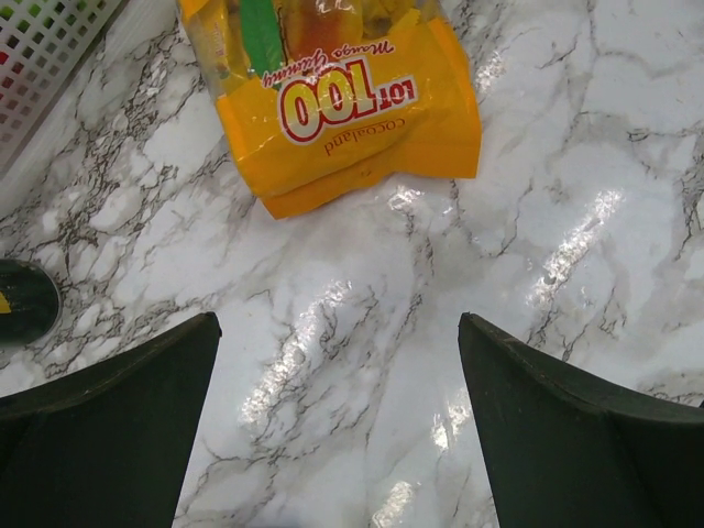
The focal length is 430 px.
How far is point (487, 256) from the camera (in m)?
0.268
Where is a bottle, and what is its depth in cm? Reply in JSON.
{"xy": [30, 301], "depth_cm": 25.8}
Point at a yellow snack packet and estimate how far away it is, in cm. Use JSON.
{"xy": [338, 94], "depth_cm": 20.5}
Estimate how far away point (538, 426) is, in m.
0.086
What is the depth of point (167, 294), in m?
0.281
